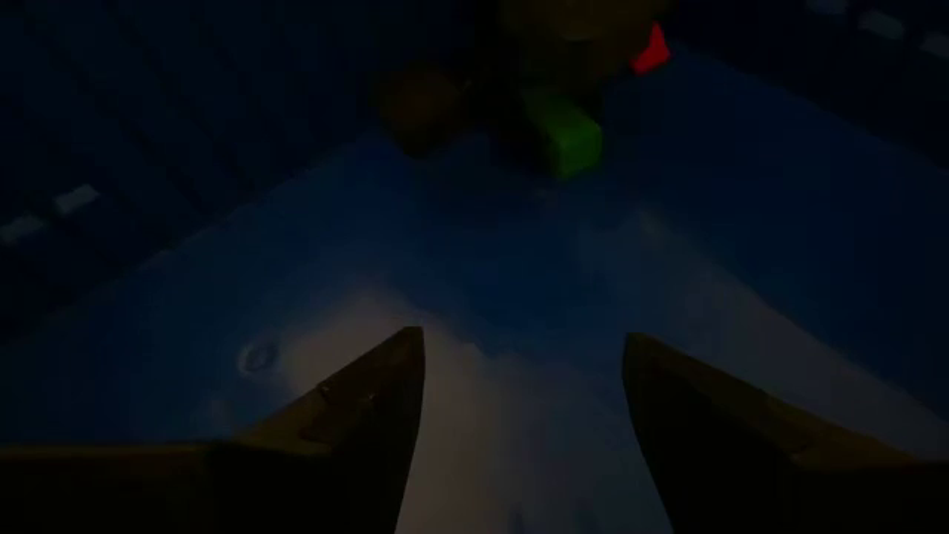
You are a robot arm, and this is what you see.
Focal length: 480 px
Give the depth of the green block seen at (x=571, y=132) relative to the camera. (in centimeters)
Somewhere near 29.4 centimeters.
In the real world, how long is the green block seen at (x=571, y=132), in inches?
Roughly 2.2 inches at its longest.
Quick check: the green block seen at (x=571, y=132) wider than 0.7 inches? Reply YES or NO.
YES
